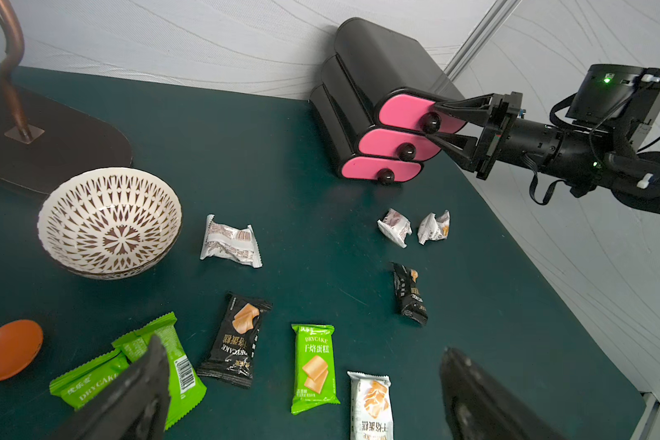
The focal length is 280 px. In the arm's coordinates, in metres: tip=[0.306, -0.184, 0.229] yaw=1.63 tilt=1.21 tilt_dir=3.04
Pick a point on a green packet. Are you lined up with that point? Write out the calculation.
Green packet: pixel (315, 380)
Spot straight below the gripper: (214, 423)
Gap right in the image ≈ 0.093 m
Gap up in the image ≈ 0.035 m
Image right, in the arm's axes = (cos(yaw), sin(yaw)) = (cos(1.63), sin(1.63)) = (-0.059, 0.998)
Image up, in the arm's axes = (-sin(yaw), cos(yaw)) = (-0.998, -0.059)
Move = gap right · image right + gap up · image up = 0.093 · (-0.059, 0.998) + 0.035 · (-0.998, -0.059) = (-0.040, 0.091) m
Target = tip + move = (0.306, -0.184) + (-0.040, 0.091) = (0.266, -0.093) m
Distance to move = √((-0.040)² + 0.091²) = 0.099 m
Lined up (within 0.02 m)? 0.099 ≥ 0.02, so no
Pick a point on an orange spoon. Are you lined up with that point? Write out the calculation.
Orange spoon: pixel (2, 355)
Spot straight below the gripper: (214, 423)
Gap right in the image ≈ -0.168 m
Gap up in the image ≈ 0.034 m
Image right, in the arm's axes = (cos(yaw), sin(yaw)) = (cos(1.63), sin(1.63)) = (-0.059, 0.998)
Image up, in the arm's axes = (-sin(yaw), cos(yaw)) = (-0.998, -0.059)
Move = gap right · image right + gap up · image up = -0.168 · (-0.059, 0.998) + 0.034 · (-0.998, -0.059) = (-0.024, -0.170) m
Target = tip + move = (0.306, -0.184) + (-0.024, -0.170) = (0.282, -0.354) m
Distance to move = √((-0.024)² + (-0.170)²) = 0.172 m
Lined up (within 0.02 m)? 0.172 ≥ 0.02, so no
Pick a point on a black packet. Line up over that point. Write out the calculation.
Black packet: pixel (229, 362)
Spot straight below the gripper: (214, 423)
Gap right in the image ≈ 0.004 m
Gap up in the image ≈ 0.043 m
Image right, in the arm's axes = (cos(yaw), sin(yaw)) = (cos(1.63), sin(1.63)) = (-0.059, 0.998)
Image up, in the arm's axes = (-sin(yaw), cos(yaw)) = (-0.998, -0.059)
Move = gap right · image right + gap up · image up = 0.004 · (-0.059, 0.998) + 0.043 · (-0.998, -0.059) = (-0.043, 0.001) m
Target = tip + move = (0.306, -0.184) + (-0.043, 0.001) = (0.263, -0.183) m
Distance to move = √((-0.043)² + 0.001²) = 0.043 m
Lined up before the move (within 0.02 m)? 0.043 ≥ 0.02, so no
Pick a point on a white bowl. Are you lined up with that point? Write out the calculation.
White bowl: pixel (110, 217)
Spot straight below the gripper: (214, 423)
Gap right in the image ≈ -0.144 m
Gap up in the image ≈ 0.161 m
Image right, in the arm's axes = (cos(yaw), sin(yaw)) = (cos(1.63), sin(1.63)) = (-0.059, 0.998)
Image up, in the arm's axes = (-sin(yaw), cos(yaw)) = (-0.998, -0.059)
Move = gap right · image right + gap up · image up = -0.144 · (-0.059, 0.998) + 0.161 · (-0.998, -0.059) = (-0.152, -0.153) m
Target = tip + move = (0.306, -0.184) + (-0.152, -0.153) = (0.154, -0.337) m
Distance to move = √((-0.152)² + (-0.153)²) = 0.216 m
Lined up (within 0.02 m)? 0.216 ≥ 0.02, so no
